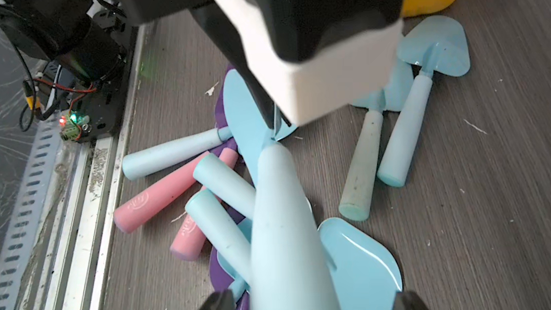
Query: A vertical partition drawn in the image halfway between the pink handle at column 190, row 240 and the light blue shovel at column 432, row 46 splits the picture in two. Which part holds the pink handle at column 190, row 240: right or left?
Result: Left.
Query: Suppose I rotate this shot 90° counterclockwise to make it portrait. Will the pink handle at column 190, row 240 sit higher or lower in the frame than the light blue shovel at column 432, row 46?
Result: Lower.
